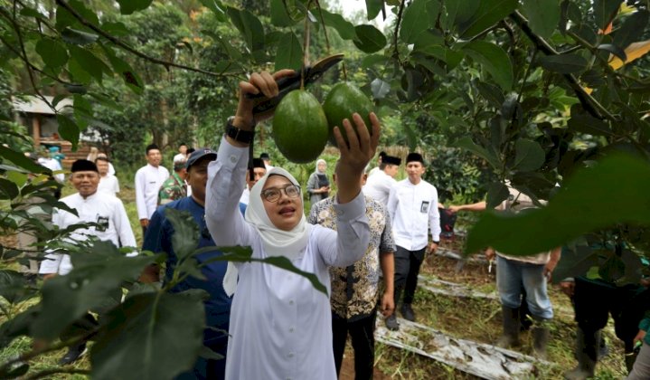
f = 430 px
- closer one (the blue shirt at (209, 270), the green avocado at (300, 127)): green avocado
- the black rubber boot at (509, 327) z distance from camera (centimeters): 314.9
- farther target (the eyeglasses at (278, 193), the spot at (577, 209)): eyeglasses at (278, 193)
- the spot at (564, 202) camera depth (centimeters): 56.0
